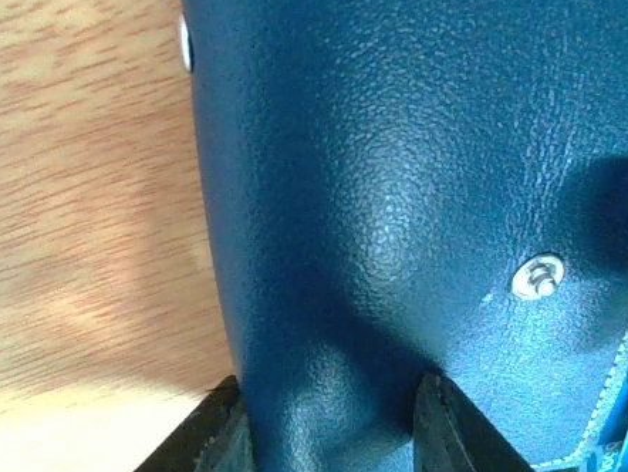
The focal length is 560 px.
From the fingertips, the distance to the card holder at pixel (452,157) comes to 5.0 cm.
